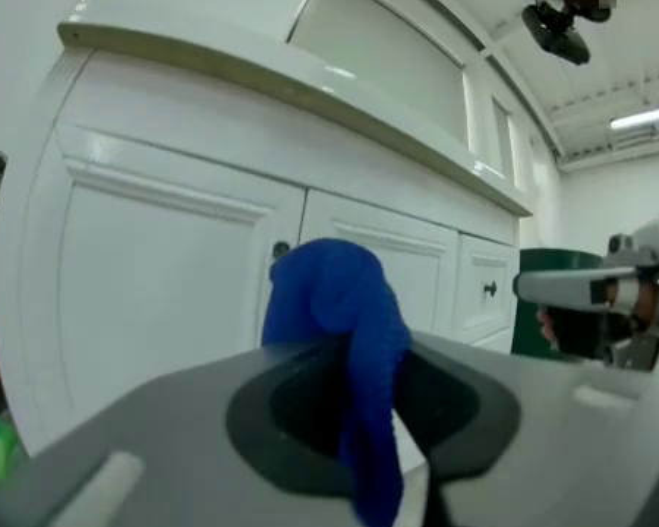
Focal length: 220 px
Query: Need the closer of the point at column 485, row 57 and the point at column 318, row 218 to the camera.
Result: point at column 318, row 218
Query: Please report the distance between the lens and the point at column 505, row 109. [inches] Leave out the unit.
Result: 69.2
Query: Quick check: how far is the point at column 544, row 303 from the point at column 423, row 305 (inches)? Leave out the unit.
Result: 8.3
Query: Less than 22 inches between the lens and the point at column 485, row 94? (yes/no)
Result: no
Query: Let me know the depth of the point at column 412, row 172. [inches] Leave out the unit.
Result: 12.0
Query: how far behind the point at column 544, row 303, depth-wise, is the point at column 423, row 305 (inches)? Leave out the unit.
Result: 8.1
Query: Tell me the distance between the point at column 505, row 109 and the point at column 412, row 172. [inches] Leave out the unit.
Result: 119.1
